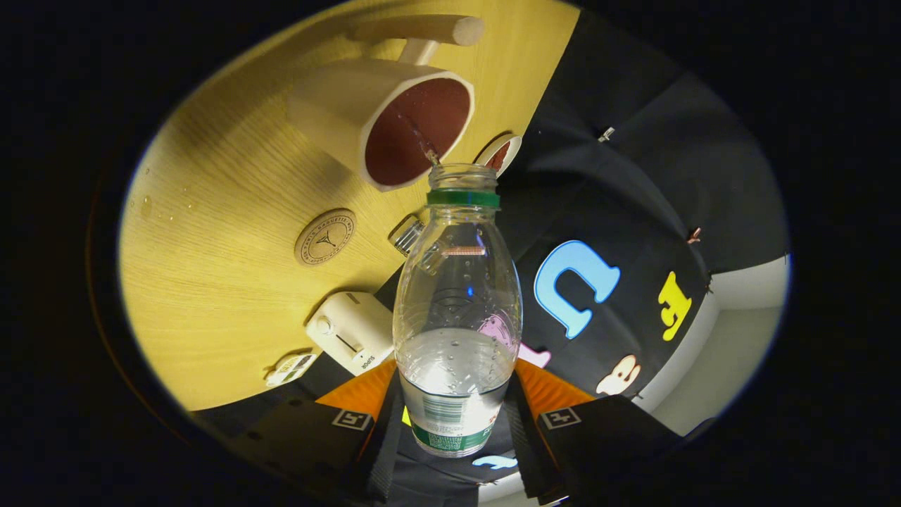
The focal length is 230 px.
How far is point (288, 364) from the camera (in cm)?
33.9
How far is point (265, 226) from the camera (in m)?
0.17
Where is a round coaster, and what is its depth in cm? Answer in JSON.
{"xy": [325, 238], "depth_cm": 26.3}
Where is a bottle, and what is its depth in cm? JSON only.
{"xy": [457, 296], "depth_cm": 8.9}
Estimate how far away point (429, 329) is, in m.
0.09
